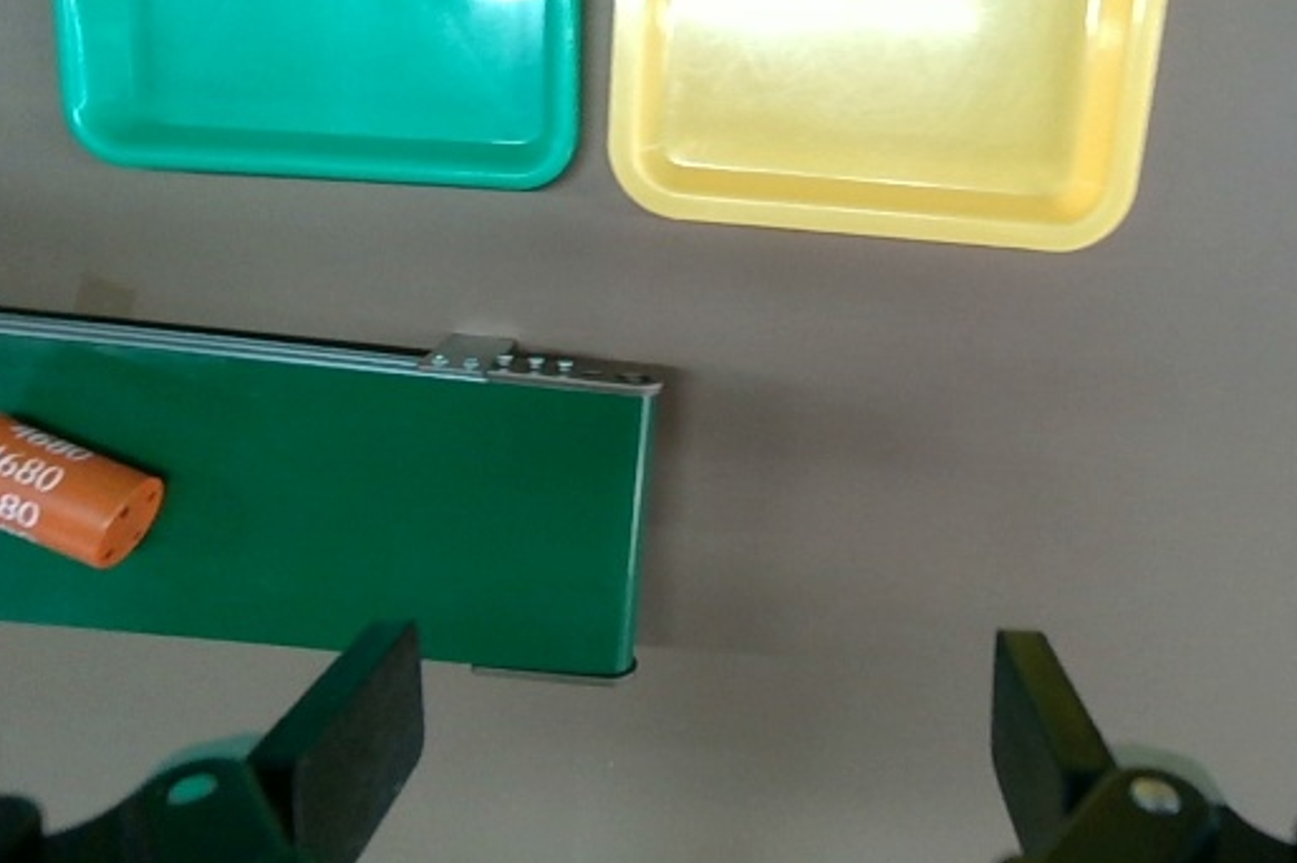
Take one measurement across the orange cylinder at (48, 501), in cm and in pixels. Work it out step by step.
Actual size ≈ 4.6 cm
Edge pixels: (33, 540), (73, 442)
Apparent size = √((73 - 33)² + (540 - 442)²) = 106 px
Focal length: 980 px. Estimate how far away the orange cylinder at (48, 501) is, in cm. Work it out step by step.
Distance = focal length × actual size / apparent size = 980 × 4.6 / 106 = 42.5 cm
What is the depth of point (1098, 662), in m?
0.573
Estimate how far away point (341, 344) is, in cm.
52.7
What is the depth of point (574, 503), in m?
0.479
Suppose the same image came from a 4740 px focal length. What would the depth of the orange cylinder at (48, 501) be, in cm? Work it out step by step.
Distance = focal length × actual size / apparent size = 4740 × 4.6 / 106 = 205.7 cm
